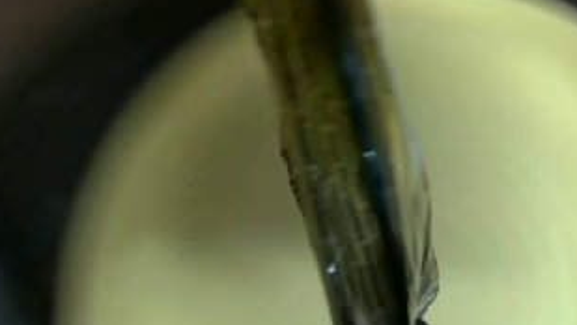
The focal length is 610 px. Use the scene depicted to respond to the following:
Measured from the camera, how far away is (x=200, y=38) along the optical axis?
0.700ft

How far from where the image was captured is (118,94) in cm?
21.7

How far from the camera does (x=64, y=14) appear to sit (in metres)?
0.23

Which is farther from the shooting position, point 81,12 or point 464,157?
point 81,12

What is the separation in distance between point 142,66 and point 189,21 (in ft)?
0.07

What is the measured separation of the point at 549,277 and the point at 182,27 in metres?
0.15

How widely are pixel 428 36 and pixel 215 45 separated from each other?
0.07 metres

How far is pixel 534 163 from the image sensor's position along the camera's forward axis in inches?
7.22

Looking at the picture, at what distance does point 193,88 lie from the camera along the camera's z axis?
0.20 m

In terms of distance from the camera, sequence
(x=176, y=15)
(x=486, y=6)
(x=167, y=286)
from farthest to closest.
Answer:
(x=176, y=15)
(x=167, y=286)
(x=486, y=6)

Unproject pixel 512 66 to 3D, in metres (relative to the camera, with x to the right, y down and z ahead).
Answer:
(0.070, -0.030, 0.180)

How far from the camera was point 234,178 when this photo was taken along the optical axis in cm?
19.8

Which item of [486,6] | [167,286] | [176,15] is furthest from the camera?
[176,15]

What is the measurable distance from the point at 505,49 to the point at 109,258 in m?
0.13

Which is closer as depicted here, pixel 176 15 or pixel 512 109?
pixel 512 109

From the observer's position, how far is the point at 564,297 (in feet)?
0.58

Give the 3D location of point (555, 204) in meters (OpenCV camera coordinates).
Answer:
(0.084, 0.013, 0.181)

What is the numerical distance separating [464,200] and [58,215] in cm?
13.3

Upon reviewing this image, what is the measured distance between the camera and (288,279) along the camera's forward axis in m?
0.20

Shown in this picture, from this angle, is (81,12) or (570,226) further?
(81,12)

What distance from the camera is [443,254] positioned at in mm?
187

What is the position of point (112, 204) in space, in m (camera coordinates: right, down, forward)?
(-0.052, 0.012, 0.192)
